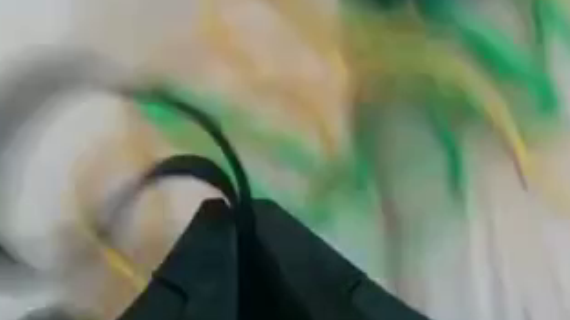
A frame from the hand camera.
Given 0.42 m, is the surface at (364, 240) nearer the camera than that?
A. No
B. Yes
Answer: B.
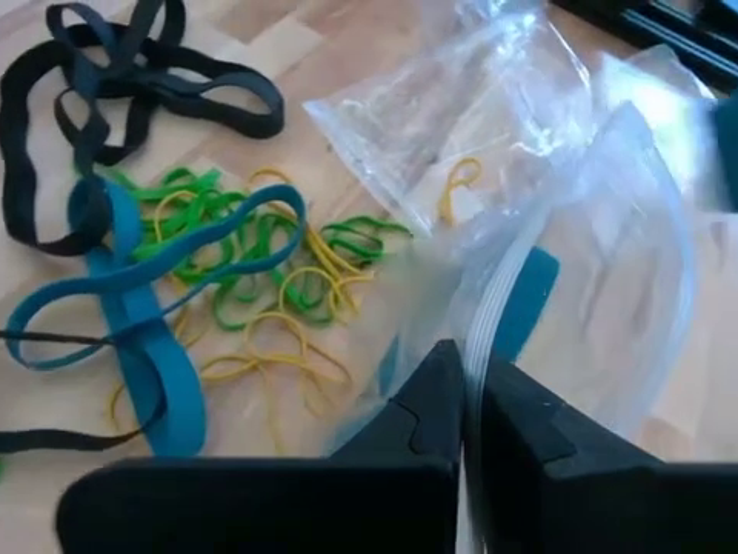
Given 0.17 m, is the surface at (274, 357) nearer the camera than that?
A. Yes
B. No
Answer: B.
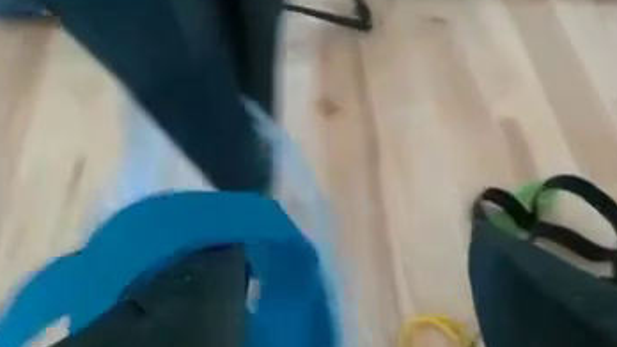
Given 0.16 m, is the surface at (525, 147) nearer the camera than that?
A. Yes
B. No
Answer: B.
